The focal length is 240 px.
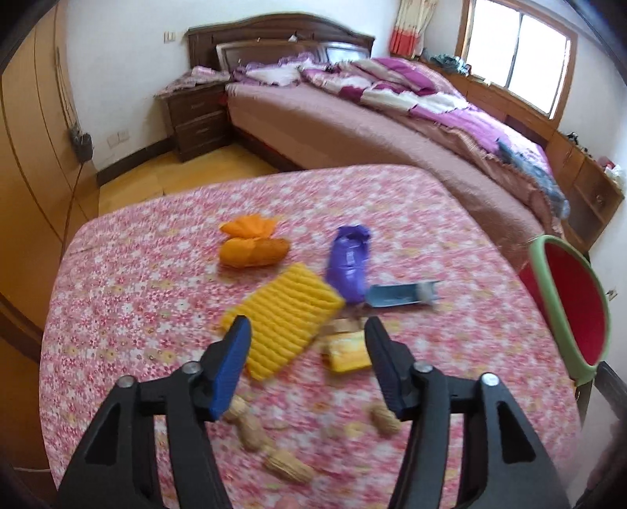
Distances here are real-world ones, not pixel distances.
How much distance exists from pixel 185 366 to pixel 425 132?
0.99 meters

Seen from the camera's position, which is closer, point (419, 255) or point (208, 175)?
point (419, 255)

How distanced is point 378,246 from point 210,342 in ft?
0.59

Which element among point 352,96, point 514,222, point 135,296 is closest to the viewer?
point 135,296

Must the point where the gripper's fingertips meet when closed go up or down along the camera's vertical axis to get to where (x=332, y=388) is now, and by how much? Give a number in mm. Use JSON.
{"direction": "down", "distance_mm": 55}

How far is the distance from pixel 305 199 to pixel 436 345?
20.7 centimetres

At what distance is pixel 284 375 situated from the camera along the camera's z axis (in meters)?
0.15

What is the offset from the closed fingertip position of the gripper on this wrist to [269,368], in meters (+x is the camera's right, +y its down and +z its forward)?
(-0.026, 0.036, 0.012)

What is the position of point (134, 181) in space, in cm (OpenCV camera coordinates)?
(-124.5, -54.4, 129.8)

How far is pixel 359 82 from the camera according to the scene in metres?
1.17

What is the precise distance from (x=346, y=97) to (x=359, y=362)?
1284 mm

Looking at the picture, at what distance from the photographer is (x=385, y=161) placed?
741 mm

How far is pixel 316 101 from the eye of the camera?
3.200 ft

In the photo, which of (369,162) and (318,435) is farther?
(369,162)

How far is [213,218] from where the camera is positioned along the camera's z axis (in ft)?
0.82

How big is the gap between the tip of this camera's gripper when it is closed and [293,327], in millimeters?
33

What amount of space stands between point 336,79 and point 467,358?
62.38 inches

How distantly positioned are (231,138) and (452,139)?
1464mm

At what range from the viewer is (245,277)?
204 mm

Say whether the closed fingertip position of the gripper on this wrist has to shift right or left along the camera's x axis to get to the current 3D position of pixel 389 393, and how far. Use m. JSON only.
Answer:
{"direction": "right", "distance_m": 0.028}

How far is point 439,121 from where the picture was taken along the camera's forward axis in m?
0.71

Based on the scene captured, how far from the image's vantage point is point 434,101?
1.14 meters

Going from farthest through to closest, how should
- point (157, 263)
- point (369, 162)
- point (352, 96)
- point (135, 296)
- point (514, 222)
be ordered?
1. point (352, 96)
2. point (369, 162)
3. point (514, 222)
4. point (157, 263)
5. point (135, 296)

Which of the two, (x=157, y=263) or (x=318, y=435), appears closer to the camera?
(x=318, y=435)

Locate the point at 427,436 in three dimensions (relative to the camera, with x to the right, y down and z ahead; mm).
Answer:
(30, 47, 45)

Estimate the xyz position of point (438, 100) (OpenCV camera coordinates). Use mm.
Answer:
(832, -1034, 1153)

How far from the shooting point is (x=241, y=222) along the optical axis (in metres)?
0.22
